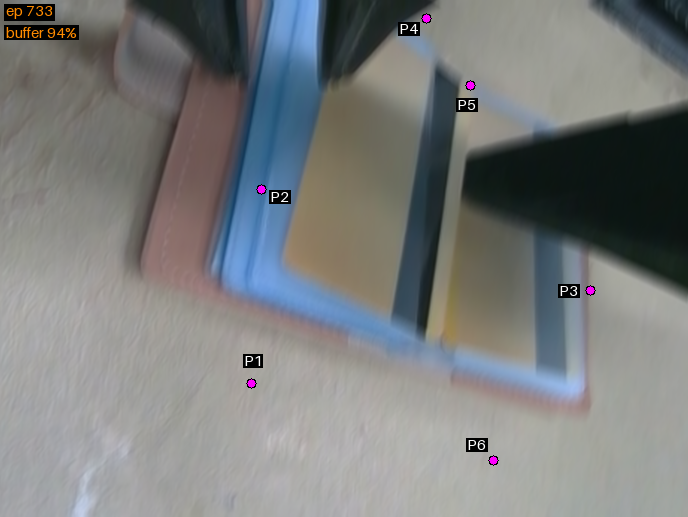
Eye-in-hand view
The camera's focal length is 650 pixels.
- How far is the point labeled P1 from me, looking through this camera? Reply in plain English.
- The point labeled P1 has a depth from the camera of 0.157 m.
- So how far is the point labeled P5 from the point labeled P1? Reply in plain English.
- The actual distance between the point labeled P5 and the point labeled P1 is close to 0.138 m.
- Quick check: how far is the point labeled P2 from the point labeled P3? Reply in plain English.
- The distance separating the point labeled P2 and the point labeled P3 is roughly 0.150 m.
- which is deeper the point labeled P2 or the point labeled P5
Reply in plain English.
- Looking at the point labeled P2 and the point labeled P5, the one further back is the point labeled P5.
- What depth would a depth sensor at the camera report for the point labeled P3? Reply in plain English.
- The camera's distance to the point labeled P3 comes out to 0.256 m.
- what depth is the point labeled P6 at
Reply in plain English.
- The camera's distance to the point labeled P6 comes out to 0.205 m.
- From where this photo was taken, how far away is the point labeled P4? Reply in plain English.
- The camera is separated from the point labeled P4 by 0.227 m.
